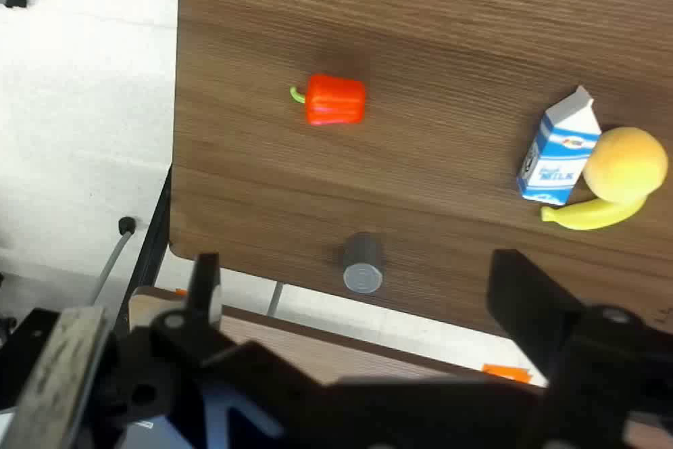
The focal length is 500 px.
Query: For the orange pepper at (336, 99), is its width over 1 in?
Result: Yes.
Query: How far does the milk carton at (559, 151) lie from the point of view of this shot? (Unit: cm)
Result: 43.6 cm.
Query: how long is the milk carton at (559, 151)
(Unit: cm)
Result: 10.5 cm.
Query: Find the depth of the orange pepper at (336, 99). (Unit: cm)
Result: 47.1 cm.
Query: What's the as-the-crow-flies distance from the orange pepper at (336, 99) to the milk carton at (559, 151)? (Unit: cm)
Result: 20.1 cm.
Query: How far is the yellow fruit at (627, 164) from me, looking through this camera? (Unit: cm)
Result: 42.1 cm.
